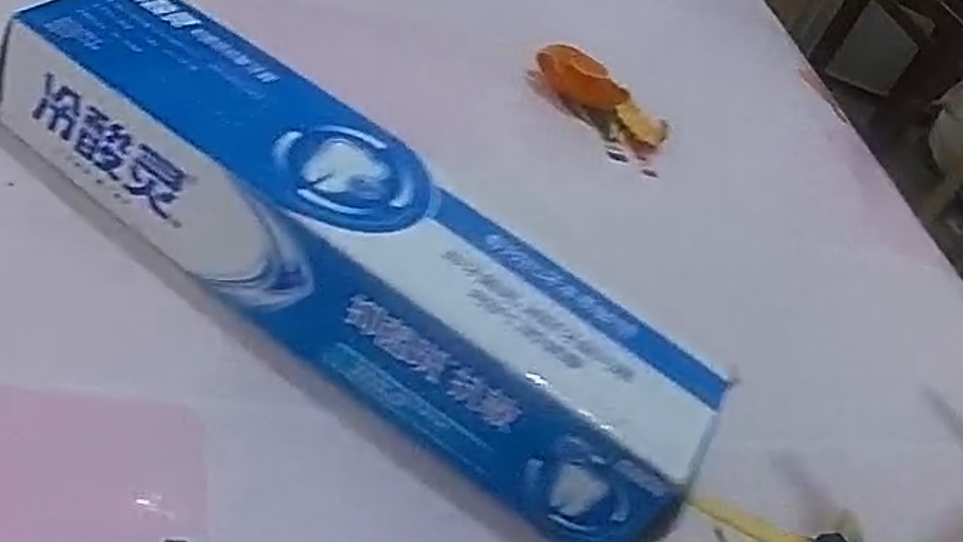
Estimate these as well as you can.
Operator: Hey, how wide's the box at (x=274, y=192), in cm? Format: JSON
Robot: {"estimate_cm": 5.3}
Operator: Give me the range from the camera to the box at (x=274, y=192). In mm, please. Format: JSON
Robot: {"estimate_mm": 179}
